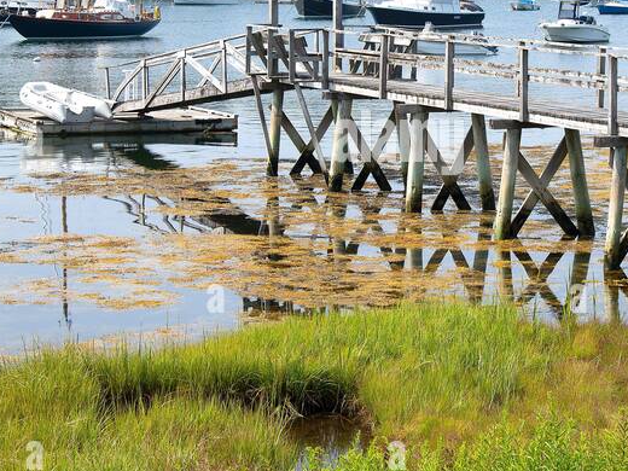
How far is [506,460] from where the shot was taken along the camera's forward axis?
8.88 metres

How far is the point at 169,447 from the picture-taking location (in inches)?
417

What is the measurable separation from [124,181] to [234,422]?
1777 centimetres

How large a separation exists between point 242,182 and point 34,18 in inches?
2122

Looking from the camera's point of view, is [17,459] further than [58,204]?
No

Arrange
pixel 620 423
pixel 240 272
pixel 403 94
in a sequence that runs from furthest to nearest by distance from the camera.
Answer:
pixel 403 94 > pixel 240 272 > pixel 620 423

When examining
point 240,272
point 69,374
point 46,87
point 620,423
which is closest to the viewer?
point 620,423

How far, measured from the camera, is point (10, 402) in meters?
12.0

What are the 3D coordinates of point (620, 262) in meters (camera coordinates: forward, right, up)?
(20.10, 4.30, -0.38)

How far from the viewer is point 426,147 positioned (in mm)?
29520

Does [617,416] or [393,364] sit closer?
[617,416]

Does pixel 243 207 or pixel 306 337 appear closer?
pixel 306 337

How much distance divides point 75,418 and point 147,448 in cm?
116

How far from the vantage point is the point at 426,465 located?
8997 millimetres

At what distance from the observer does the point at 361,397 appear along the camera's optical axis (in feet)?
41.9

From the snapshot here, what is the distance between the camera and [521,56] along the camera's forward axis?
73.7 ft

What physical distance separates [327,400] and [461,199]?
40.3 ft

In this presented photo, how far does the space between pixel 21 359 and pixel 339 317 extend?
3.44 m

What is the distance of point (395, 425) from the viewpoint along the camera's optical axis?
12009mm

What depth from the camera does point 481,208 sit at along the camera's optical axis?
81.6 feet

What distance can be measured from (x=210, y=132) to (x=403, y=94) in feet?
35.8

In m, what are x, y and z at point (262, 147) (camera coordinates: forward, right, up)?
(35.25, -1.24, 2.13)

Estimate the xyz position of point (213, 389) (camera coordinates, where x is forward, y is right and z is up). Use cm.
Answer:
(1289, -89, -136)
